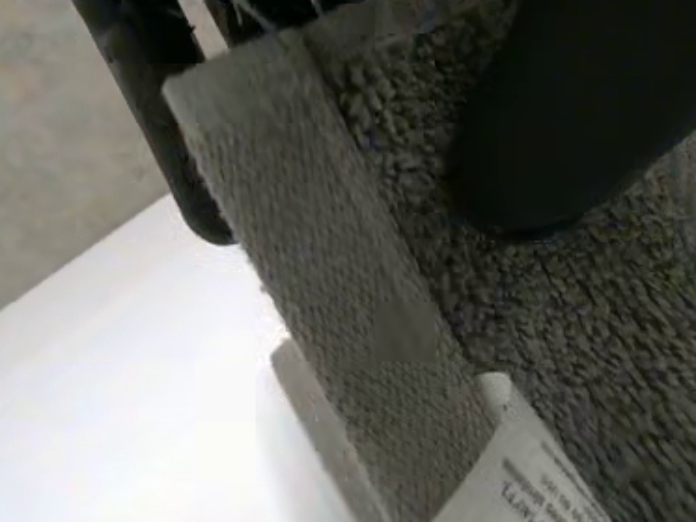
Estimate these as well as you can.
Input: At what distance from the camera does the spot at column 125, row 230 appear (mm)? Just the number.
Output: 667
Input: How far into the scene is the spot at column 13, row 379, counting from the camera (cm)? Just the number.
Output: 55.6
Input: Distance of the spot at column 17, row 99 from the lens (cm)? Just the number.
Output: 62.7
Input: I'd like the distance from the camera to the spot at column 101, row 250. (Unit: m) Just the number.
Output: 0.662
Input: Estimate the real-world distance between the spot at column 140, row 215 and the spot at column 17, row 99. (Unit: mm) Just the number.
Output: 135
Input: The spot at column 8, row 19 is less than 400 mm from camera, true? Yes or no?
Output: No
